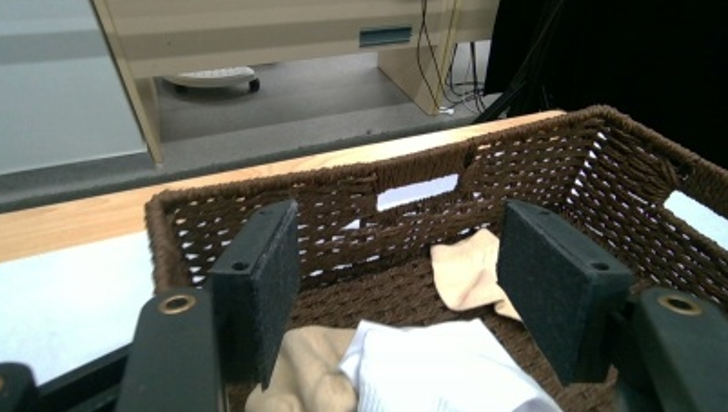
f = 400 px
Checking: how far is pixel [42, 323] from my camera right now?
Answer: 11.7 in
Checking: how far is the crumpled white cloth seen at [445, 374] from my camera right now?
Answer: 8.7 in
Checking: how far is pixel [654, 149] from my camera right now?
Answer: 12.7 in
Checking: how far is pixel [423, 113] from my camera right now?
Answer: 71.0 in
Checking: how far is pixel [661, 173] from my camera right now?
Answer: 12.6 in
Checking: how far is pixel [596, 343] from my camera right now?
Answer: 2.9 in
